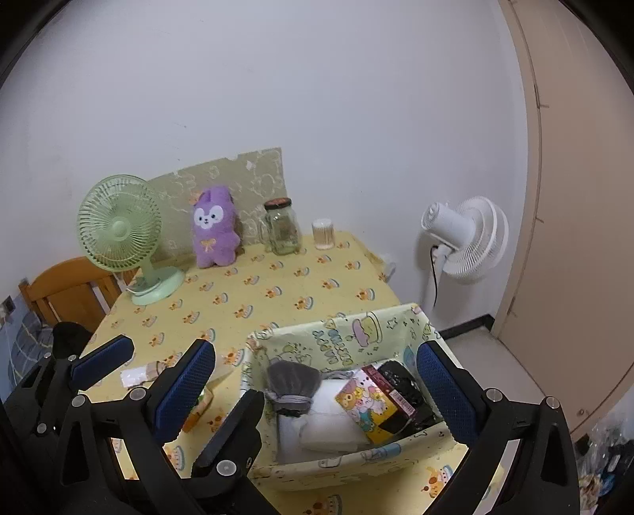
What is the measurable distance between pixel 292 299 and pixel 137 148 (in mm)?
653

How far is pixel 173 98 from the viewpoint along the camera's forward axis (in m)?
0.478

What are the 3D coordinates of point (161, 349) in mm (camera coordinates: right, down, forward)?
(-284, 141, 369)

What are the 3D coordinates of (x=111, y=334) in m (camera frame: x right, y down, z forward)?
(-0.468, 0.143, 0.403)

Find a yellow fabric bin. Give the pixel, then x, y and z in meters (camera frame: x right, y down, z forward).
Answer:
(333, 345), at (0.020, 0.081, 0.266)

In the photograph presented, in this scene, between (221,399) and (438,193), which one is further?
(438,193)

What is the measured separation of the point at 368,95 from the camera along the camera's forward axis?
0.572 m

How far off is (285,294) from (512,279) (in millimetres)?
1158

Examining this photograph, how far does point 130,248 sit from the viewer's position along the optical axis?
417 millimetres

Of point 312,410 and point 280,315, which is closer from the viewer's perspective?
point 312,410

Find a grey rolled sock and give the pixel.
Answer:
(293, 386)

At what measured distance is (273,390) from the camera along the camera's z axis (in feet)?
0.758

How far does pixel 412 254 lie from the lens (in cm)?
85.6

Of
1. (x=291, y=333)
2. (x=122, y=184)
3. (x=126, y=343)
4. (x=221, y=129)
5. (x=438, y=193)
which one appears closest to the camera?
(x=126, y=343)

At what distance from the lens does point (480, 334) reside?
117.2 cm

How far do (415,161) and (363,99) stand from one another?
0.865 feet

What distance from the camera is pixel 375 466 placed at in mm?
136

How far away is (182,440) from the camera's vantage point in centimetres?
22.1

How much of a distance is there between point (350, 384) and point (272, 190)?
593 mm
